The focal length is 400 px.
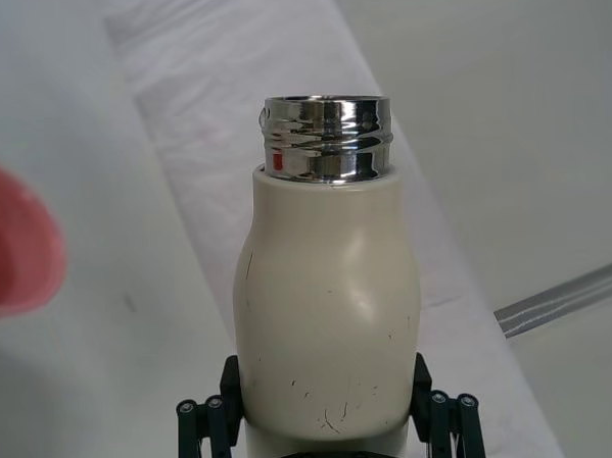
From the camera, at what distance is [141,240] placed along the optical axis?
410 mm

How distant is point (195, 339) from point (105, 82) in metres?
0.33

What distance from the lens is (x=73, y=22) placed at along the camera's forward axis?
489 millimetres

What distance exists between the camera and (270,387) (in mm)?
138

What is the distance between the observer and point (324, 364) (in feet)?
0.42

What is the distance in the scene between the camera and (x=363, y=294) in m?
0.12

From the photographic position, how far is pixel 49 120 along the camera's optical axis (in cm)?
36.0

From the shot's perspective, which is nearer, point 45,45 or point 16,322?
point 16,322

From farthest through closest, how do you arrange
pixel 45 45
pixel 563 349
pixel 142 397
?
pixel 563 349, pixel 45 45, pixel 142 397

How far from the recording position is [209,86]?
1.975 ft

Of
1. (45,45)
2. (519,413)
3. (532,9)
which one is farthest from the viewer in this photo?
(532,9)

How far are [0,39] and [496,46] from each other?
2.524 feet

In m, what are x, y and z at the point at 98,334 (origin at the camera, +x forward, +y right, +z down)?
(0.298, -0.155, 0.079)

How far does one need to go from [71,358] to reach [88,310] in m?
0.04

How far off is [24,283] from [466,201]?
2.380 ft

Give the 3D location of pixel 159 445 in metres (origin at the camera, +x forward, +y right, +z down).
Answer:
(0.302, -0.111, 0.165)

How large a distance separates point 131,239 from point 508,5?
78.9cm

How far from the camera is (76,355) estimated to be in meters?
0.27

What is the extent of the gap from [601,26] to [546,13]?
3.96 inches

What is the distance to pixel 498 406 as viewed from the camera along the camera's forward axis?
1.617ft

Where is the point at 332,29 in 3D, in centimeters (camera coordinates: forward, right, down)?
(57.4, 3.8, -28.5)

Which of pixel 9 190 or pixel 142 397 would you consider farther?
pixel 142 397

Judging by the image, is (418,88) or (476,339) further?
(418,88)
